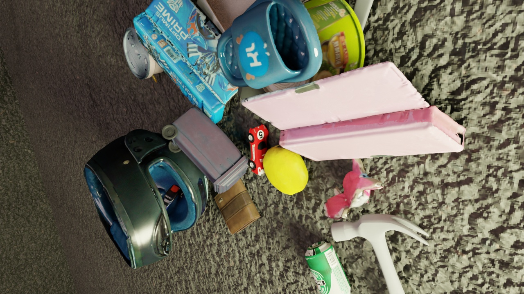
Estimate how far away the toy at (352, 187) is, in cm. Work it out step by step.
Opposite edges: (325, 214), (366, 174)
Physical span ≈ 8.7 cm
Span in the image = sqrt((366 - 325)^2 + (214 - 174)^2) = 57 px
Focal length ≈ 380 px
Depth = focal length * physical span / span in the image = 380 * 8.7 / 57 = 58.0 cm
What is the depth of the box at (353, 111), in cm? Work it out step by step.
Opposite edges: (242, 100), (463, 148)
Physical span ≈ 28.5 cm
Span in the image = sqrt((463 - 242)^2 + (148 - 100)^2) = 226 px
Depth = focal length * physical span / span in the image = 380 * 28.5 / 226 = 47.9 cm
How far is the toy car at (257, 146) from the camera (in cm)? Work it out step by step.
Opposite edges: (262, 124), (259, 175)
Physical span ≈ 9.6 cm
Span in the image = sqrt((262 - 259)^2 + (175 - 124)^2) = 51 px
Depth = focal length * physical span / span in the image = 380 * 9.6 / 51 = 71.5 cm
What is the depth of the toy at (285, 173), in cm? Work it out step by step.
Opposite edges: (285, 148), (285, 194)
Physical span ≈ 8.0 cm
Span in the image = 194 - 148 = 46 px
Depth = focal length * physical span / span in the image = 380 * 8.0 / 46 = 66.1 cm
